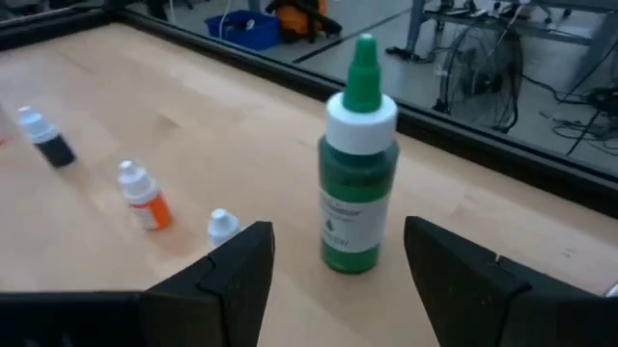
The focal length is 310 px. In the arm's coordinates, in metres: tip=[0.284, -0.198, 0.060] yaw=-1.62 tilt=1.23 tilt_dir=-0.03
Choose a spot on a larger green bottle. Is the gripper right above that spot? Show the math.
Larger green bottle: at (359, 173)
Going straight down, the gripper lands at: (340, 319)
Error right in the image ≈ 0.010 m
Error up in the image ≈ 0.028 m
Image right, in the arm's axes = (cos(yaw), sin(yaw)) = (cos(-1.62), sin(-1.62)) = (-0.049, -0.999)
Image up, in the arm's axes = (-sin(yaw), cos(yaw)) = (0.999, -0.049)
Move = error right × image right + error up × image up = 0.010 × (-0.049, -0.999) + 0.028 × (0.999, -0.049) = (0.027, -0.011) m
New position = tip + move = (0.284, -0.198) + (0.027, -0.011) = (0.311, -0.209) m
Distance to move = √(0.027² + (-0.011)²) = 0.029 m
Lined up (within 0.02 m)? 0.029 ≥ 0.02, so no
